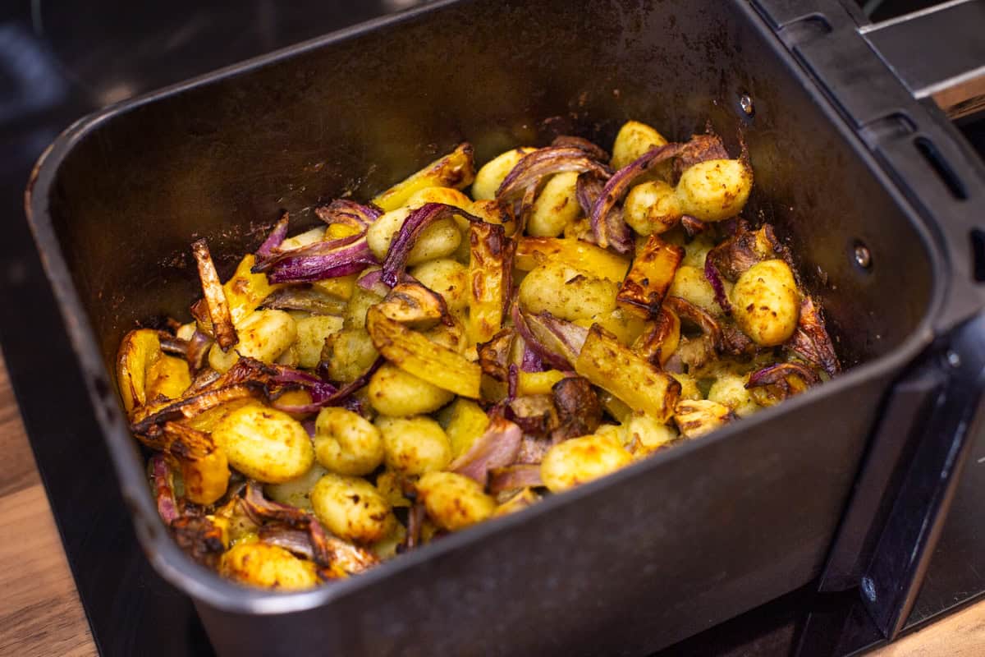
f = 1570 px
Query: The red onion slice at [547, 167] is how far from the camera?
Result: 20.9 inches
